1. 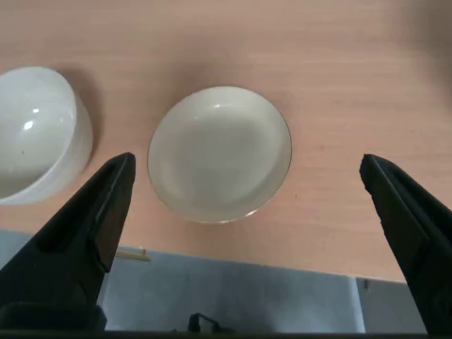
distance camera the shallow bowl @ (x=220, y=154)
Approximately 32.9cm
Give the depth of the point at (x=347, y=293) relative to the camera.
Approximately 89.3cm
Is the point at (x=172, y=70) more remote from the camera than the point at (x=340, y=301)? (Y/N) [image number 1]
N
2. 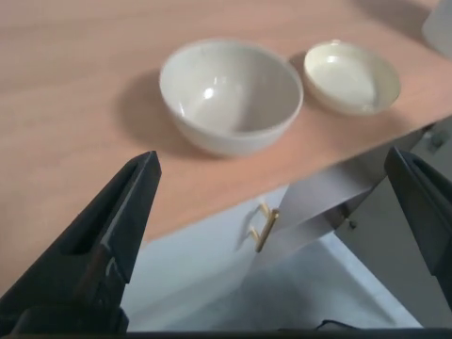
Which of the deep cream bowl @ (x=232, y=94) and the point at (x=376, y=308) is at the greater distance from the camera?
The point at (x=376, y=308)
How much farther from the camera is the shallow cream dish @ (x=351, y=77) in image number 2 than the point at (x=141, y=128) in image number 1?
8.3cm
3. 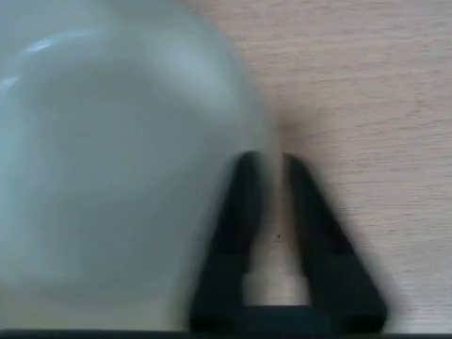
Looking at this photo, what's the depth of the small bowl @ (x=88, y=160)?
Approximately 14.4cm
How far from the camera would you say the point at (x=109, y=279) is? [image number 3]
Approximately 14.4cm
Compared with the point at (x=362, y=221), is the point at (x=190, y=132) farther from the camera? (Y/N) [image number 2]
N
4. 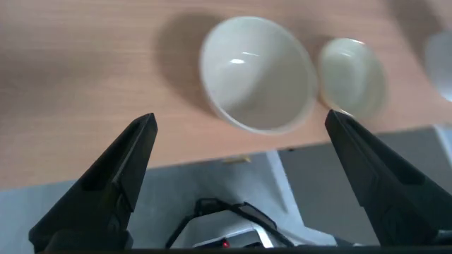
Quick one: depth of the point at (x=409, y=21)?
Approximately 49.1cm
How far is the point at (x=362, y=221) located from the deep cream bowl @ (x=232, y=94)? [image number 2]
Approximately 70.2cm
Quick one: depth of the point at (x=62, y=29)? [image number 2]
Approximately 42.6cm
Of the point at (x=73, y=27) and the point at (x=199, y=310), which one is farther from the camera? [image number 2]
The point at (x=199, y=310)
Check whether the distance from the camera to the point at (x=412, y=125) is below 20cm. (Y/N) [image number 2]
N
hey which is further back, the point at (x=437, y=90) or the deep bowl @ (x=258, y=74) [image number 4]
The point at (x=437, y=90)
